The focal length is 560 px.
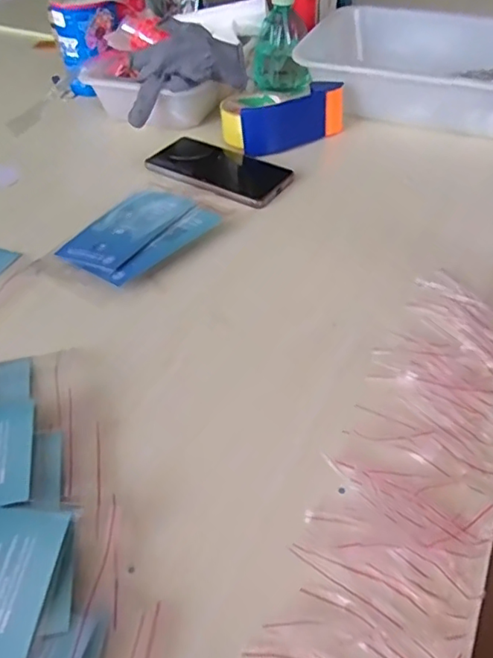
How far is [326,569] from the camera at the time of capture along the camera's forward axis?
12.83 inches

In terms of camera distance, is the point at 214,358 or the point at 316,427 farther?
the point at 214,358

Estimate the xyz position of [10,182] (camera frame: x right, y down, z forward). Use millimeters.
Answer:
(-280, -174, 667)

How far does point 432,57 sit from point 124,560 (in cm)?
81.4

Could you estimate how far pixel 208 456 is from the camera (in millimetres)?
390

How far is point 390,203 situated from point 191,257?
22.7cm

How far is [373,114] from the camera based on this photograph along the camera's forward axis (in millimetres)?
741

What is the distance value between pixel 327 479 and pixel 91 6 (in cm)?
70.5

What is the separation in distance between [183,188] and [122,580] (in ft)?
1.38

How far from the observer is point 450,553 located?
1.078 ft

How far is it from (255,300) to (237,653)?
0.28 m

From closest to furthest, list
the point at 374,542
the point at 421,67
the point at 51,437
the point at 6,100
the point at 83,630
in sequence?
the point at 83,630, the point at 374,542, the point at 51,437, the point at 421,67, the point at 6,100

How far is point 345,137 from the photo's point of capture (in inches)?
27.71

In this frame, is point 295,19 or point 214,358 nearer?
point 214,358

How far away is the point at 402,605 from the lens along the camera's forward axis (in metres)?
0.31

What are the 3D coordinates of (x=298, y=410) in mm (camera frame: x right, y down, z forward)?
(38, 59, 415)

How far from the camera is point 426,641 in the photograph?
0.30 meters

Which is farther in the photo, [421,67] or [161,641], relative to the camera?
[421,67]

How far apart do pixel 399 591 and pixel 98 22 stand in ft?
2.57

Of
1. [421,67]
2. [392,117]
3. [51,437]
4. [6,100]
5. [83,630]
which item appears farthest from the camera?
[6,100]

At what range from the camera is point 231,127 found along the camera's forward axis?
0.69 meters

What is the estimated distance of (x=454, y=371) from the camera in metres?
0.42

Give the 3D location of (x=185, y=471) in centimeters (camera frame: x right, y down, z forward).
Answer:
(-4.0, 9.4, 38.1)
